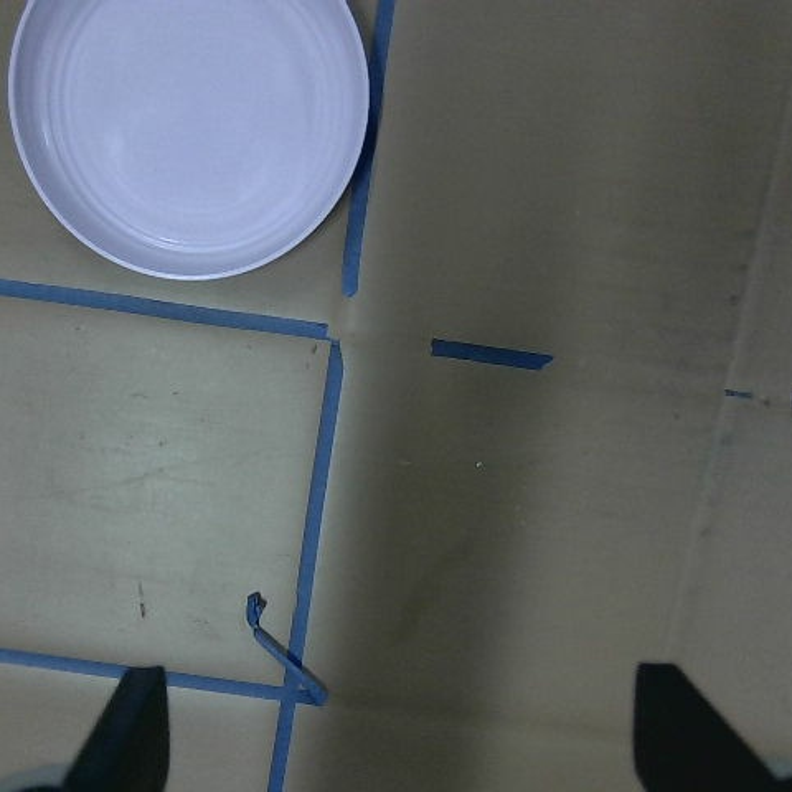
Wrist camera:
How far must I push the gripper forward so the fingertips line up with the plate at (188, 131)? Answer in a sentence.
Projected onto the approach axis, the distance from the fingertips to the plate at (188, 131) comes to 0.303 m.

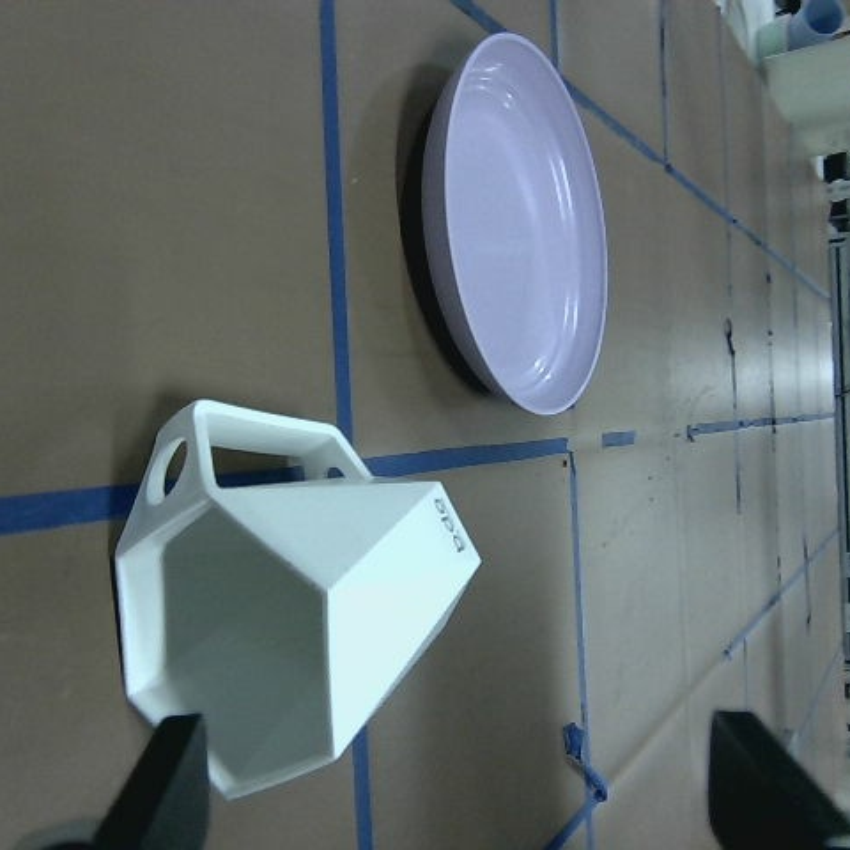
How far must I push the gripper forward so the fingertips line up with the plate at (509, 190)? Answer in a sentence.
Projected onto the approach axis, the distance from the fingertips to the plate at (509, 190) comes to 0.314 m.

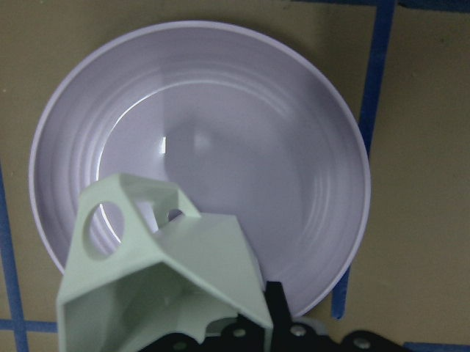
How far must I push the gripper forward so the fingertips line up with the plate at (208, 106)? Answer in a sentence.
Projected onto the approach axis, the distance from the fingertips to the plate at (208, 106) comes to 0.056 m.

